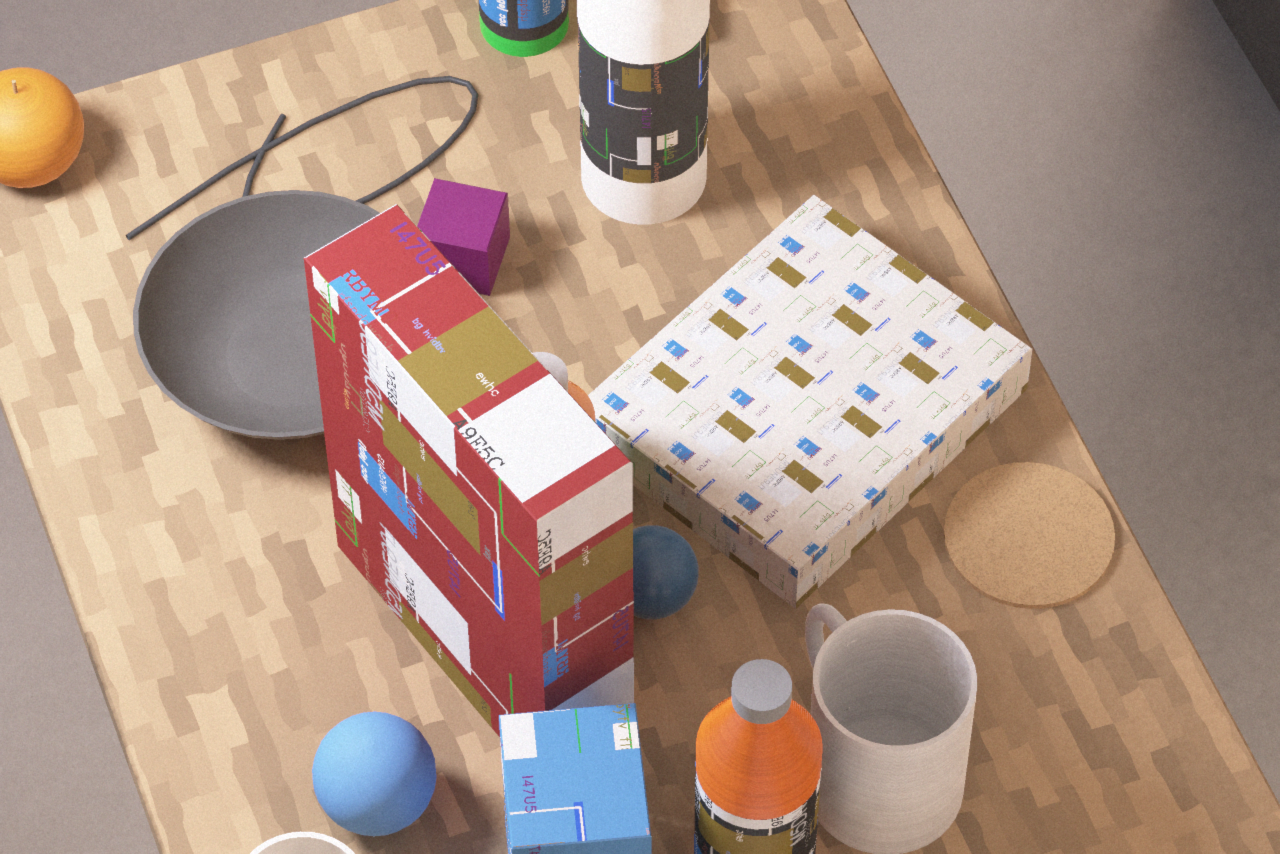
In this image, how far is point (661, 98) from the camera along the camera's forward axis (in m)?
2.321

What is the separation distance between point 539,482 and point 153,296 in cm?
44.0

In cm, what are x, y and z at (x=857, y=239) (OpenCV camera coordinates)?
(12.7, -11.0, 235.8)

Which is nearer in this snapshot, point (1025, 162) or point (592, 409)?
point (592, 409)

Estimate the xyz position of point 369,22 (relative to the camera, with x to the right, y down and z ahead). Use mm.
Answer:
(-169, -252, 2507)

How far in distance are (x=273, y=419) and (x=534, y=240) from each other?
0.200m

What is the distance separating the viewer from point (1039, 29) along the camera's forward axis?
3.723 meters

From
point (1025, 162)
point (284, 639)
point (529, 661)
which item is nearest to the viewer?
point (529, 661)

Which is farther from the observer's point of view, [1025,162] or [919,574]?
[1025,162]

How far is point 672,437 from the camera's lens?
2278 millimetres

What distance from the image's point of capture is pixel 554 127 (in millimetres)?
2459

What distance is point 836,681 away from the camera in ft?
7.096

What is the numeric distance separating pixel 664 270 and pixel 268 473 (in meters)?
0.271

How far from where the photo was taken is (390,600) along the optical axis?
88.73 inches

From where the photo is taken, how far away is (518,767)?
206.5cm

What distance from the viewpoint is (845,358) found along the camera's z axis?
2.309 meters

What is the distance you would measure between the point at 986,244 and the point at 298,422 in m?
1.364

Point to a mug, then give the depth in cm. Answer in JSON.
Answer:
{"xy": [896, 704], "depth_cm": 220.4}
